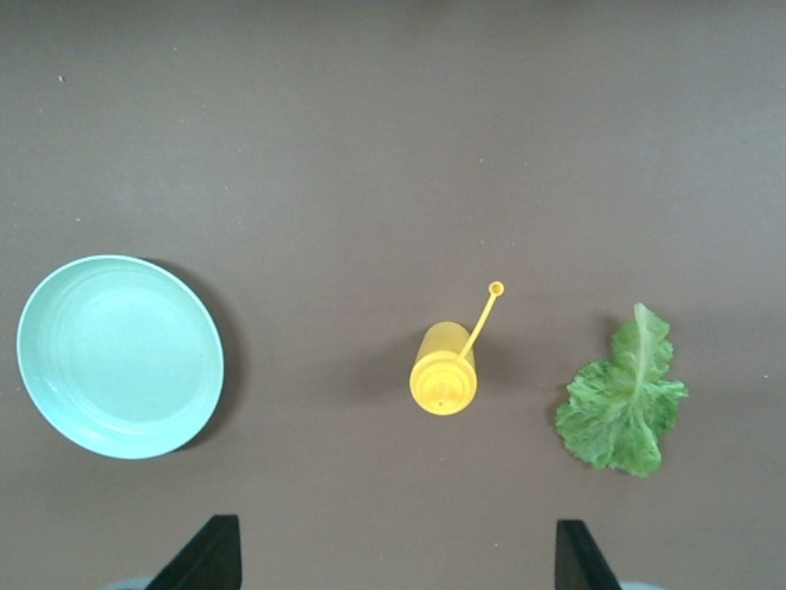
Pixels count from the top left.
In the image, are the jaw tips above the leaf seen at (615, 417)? no
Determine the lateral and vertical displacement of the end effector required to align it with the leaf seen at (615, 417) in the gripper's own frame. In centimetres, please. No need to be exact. right by 18cm / down by 6cm
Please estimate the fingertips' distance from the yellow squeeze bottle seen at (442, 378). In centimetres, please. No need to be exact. ~21cm
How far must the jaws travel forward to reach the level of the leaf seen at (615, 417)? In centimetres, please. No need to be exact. ~34cm
